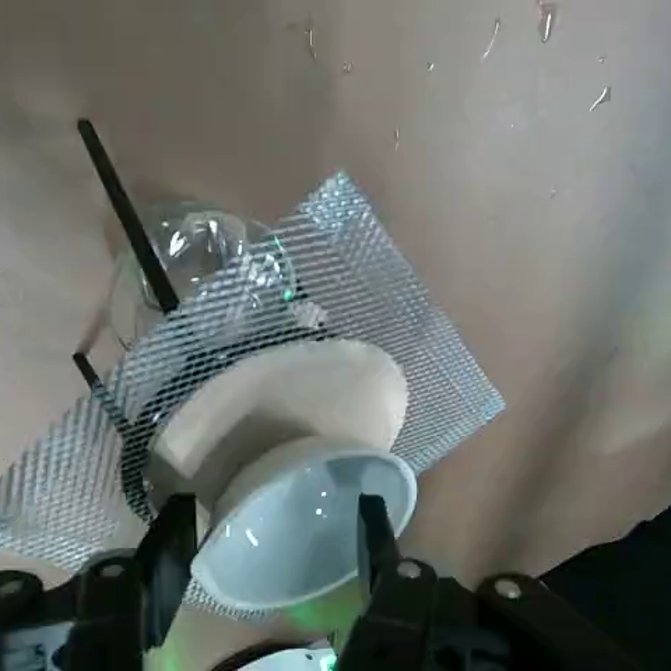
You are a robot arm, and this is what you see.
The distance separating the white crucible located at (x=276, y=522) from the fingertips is 11 mm.
